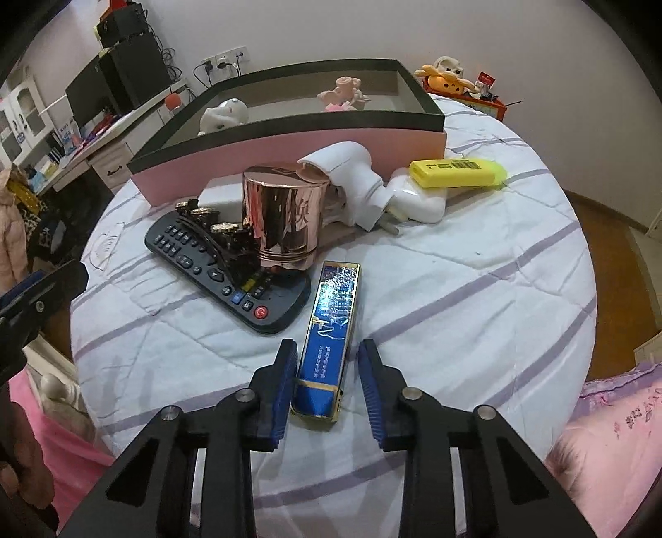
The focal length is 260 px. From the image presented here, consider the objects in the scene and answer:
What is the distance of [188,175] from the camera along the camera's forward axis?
186 millimetres

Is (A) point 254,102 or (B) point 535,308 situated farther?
(A) point 254,102

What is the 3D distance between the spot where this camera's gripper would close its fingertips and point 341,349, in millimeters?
25

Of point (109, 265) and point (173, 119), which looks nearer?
point (109, 265)

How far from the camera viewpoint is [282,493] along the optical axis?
86 mm

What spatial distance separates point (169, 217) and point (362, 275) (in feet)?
0.535

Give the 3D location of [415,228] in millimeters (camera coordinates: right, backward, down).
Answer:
(57, -154, -35)

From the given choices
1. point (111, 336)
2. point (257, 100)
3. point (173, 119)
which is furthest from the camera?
point (257, 100)

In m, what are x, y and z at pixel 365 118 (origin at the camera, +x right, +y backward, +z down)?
(0.026, -0.142, -0.109)

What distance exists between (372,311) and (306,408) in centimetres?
5.8

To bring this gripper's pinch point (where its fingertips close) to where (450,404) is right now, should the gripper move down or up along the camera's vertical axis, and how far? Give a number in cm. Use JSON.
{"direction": "down", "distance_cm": 1.9}

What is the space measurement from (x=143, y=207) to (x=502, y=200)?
1.126 feet

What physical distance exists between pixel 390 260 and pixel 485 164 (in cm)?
12.1

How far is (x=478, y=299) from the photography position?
12.2 cm

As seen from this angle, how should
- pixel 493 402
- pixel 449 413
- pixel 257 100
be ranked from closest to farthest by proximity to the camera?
pixel 449 413 → pixel 493 402 → pixel 257 100

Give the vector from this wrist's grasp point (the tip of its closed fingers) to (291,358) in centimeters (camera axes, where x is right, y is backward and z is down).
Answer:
(-1.5, 2.9, -0.6)

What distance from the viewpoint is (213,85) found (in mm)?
275

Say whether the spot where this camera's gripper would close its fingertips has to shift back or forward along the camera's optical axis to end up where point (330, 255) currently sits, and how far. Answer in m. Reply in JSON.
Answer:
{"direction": "forward", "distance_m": 0.023}

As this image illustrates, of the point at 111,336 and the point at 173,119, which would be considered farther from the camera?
the point at 173,119

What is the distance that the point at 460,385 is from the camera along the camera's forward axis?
10.1 cm

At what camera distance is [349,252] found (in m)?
0.151

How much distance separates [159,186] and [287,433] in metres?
0.236

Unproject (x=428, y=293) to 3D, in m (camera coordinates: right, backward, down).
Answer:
(0.055, -0.129, 0.005)

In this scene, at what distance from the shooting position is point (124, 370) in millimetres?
126

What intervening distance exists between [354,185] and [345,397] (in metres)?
0.110

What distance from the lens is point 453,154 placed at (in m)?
0.193

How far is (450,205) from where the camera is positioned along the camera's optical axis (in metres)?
0.161
